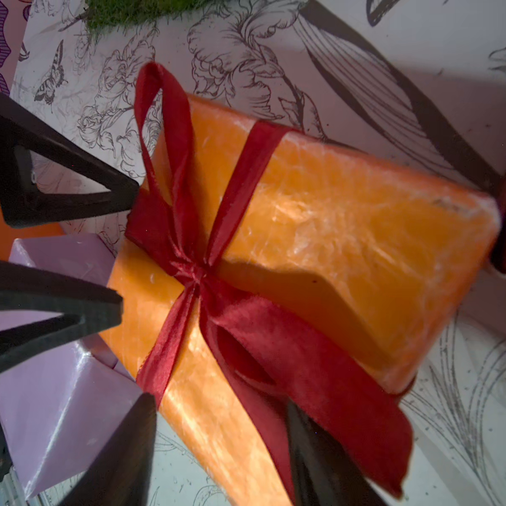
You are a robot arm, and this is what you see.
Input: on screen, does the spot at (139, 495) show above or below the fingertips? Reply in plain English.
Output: In the picture, the spot at (139, 495) is below the fingertips.
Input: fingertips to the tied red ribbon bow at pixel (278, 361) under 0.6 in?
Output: No
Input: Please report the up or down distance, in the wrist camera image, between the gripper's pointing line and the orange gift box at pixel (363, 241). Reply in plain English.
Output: Around 2.0 in up, I think.
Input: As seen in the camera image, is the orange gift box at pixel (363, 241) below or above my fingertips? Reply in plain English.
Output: In the camera image, the orange gift box at pixel (363, 241) is above the fingertips.
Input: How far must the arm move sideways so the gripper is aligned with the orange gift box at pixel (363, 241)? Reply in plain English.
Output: Just about 1.7 in right.
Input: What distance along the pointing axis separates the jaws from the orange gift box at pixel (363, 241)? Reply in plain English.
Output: That'd be 0.6 in.
